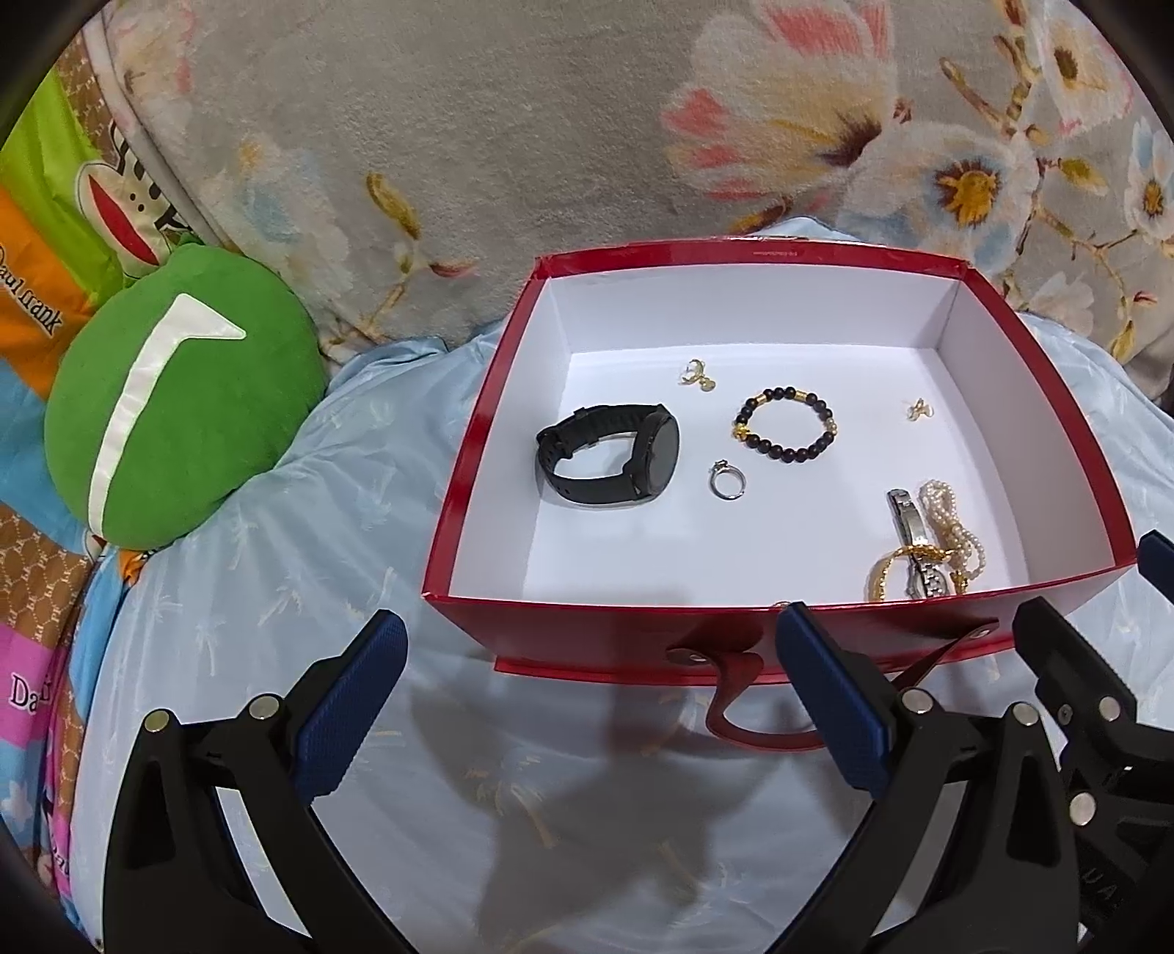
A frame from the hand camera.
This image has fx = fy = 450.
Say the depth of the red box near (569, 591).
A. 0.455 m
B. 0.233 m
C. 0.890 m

B. 0.233 m

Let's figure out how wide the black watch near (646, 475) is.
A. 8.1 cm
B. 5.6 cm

A. 8.1 cm

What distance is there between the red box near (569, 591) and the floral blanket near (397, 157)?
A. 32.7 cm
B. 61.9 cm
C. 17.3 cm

A. 32.7 cm

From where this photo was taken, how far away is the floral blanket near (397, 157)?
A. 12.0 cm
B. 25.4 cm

B. 25.4 cm

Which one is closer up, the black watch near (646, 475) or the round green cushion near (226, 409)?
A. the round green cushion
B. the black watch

B. the black watch

